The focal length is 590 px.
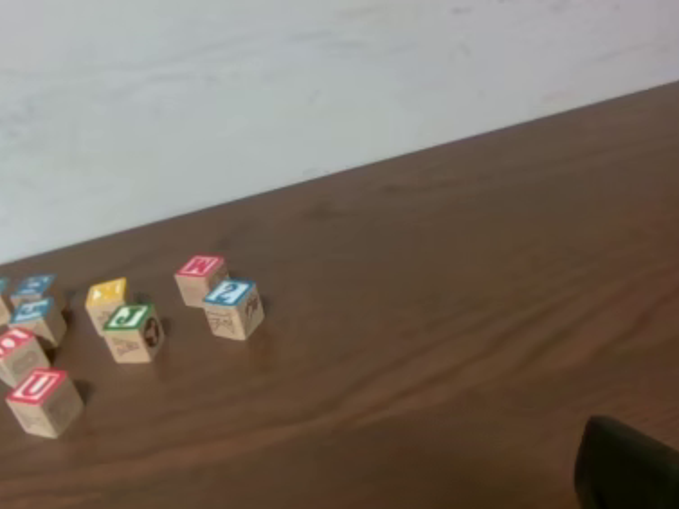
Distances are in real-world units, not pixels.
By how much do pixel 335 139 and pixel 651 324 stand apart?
1.154ft

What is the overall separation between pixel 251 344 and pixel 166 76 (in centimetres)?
29.1

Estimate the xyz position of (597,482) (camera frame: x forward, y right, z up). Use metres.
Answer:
(0.094, 0.039, -0.035)

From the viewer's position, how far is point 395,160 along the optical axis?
2.055ft

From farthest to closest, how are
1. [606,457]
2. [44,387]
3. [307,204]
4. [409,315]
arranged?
[307,204], [409,315], [44,387], [606,457]

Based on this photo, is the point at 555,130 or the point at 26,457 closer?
the point at 26,457

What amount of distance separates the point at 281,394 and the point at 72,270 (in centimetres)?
30.2

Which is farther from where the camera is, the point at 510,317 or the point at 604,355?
the point at 510,317

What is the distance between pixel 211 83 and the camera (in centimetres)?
55.6

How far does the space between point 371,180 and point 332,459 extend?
34.6cm

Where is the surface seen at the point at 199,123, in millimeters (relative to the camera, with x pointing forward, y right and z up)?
(569, -140, 130)

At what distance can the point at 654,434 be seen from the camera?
11.44 inches

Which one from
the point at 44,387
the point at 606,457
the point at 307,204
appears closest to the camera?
the point at 606,457

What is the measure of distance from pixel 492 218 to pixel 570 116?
225mm

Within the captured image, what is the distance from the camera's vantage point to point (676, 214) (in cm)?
44.9

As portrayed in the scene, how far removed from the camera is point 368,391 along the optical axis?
0.34m

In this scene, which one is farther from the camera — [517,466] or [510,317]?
[510,317]

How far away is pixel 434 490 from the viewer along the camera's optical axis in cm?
27.9

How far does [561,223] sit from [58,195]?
0.46m

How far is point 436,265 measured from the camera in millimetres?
444

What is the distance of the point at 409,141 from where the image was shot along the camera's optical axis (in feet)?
2.07

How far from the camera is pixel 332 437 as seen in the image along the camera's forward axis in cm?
31.7

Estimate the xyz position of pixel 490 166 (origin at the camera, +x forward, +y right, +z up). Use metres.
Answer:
(0.575, 0.140, 0.083)
